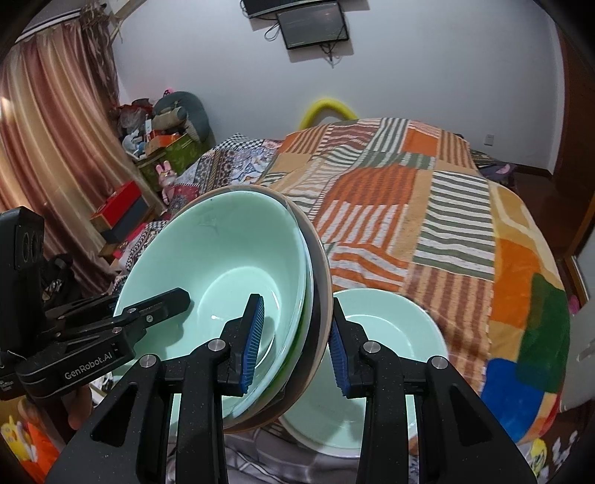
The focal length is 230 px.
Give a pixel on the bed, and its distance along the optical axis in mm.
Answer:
(439, 209), 336 mm

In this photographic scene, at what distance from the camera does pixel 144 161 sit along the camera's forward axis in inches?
54.05

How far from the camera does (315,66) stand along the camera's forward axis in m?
1.14

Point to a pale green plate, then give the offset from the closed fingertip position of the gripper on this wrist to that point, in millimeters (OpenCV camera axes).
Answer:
(387, 335), offset (107, 62, 99)

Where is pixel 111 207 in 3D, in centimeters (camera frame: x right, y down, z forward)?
(-82.4, -18.3, 81.0)

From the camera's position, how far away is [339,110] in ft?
4.36

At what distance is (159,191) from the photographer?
1581mm

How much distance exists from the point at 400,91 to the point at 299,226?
159.8 cm

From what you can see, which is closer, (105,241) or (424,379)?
(424,379)

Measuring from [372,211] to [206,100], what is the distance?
169.9 centimetres

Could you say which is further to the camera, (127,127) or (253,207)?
(127,127)

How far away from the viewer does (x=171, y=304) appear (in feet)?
0.47

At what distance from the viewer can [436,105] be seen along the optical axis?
1.11m

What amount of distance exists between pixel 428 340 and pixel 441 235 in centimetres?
17.6

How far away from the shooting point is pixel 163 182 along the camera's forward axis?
3.146 feet

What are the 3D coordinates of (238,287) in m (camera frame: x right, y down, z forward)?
(-0.037, 0.028, 0.156)

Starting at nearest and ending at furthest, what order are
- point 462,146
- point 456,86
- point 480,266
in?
point 480,266
point 462,146
point 456,86

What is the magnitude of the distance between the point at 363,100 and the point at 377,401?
1.65 m

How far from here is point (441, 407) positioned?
0.04 m
